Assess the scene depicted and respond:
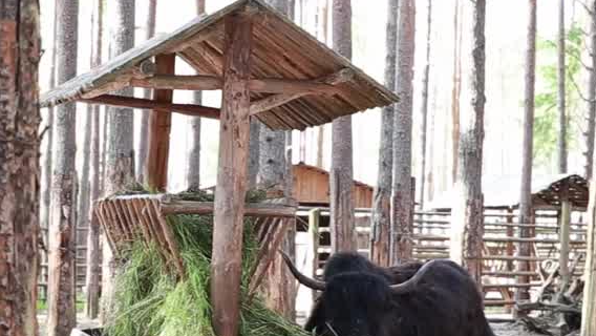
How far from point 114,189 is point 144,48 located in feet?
8.90

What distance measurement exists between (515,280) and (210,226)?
62.1 feet

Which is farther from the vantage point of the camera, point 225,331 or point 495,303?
point 495,303

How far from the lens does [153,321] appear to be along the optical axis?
24.6 ft

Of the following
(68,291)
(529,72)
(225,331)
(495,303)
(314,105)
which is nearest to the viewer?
(225,331)

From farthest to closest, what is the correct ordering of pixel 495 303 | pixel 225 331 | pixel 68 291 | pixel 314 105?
1. pixel 495 303
2. pixel 68 291
3. pixel 314 105
4. pixel 225 331

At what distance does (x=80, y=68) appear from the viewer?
133 ft

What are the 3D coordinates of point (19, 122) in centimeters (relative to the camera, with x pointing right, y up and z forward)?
(-78, 13, 351)

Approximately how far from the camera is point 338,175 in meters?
16.8

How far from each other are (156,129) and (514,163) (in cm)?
6625

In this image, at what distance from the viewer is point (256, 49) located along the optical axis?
7.74 meters

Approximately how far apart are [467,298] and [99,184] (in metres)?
18.7

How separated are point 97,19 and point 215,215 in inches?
1055

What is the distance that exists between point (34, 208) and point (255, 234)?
4.10m

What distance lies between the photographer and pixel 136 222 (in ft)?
25.1

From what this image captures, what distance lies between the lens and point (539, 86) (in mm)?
61499

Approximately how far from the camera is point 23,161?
3.51m

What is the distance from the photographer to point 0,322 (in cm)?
343

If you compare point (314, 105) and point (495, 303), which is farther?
point (495, 303)

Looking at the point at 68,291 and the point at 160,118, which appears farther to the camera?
the point at 68,291

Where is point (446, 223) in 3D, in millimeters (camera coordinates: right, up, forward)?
(3386, -1270, 29099)

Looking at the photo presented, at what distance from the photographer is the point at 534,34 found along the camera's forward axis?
101 ft

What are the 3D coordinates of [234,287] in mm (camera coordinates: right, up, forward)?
(-360, -676, 7113)
